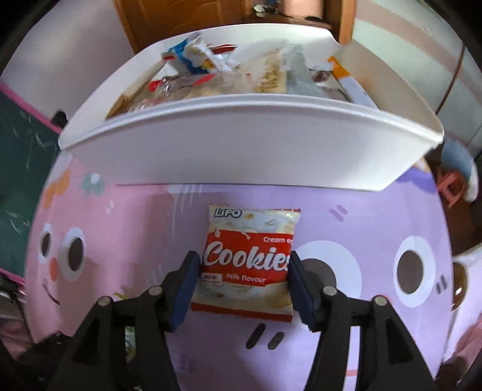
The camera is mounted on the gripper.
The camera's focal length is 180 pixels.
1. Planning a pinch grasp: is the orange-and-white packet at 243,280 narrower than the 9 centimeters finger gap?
Yes.
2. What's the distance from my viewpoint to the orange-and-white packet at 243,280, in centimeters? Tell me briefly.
The z-distance from the camera to the orange-and-white packet at 243,280 is 10.7 centimeters.
